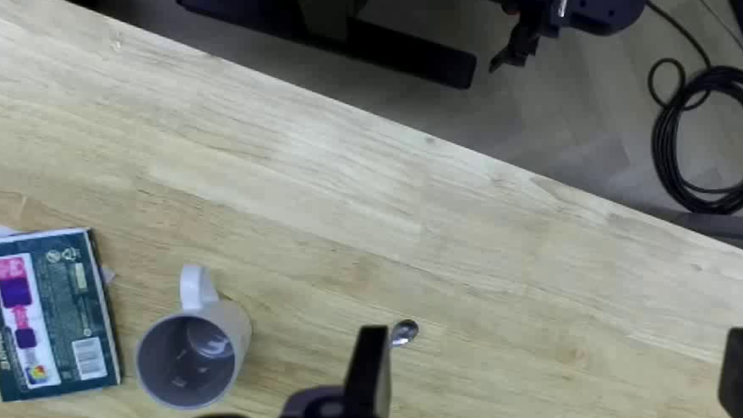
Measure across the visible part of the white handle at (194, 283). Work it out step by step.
Real size ≈ 4.1 cm
Edge pixels: (190, 264), (201, 308)
Apparent size = √((201 - 190)² + (308 - 264)²) = 45 px
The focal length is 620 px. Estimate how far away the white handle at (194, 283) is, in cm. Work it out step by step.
Depth = focal length × real size / apparent size = 620 × 4.1 / 45 = 56.5 cm
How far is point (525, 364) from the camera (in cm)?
70.2
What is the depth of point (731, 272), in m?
0.718
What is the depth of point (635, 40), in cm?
149.5
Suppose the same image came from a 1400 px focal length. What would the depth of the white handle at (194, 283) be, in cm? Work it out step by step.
Depth = focal length × real size / apparent size = 1400 × 4.1 / 45 = 127.6 cm
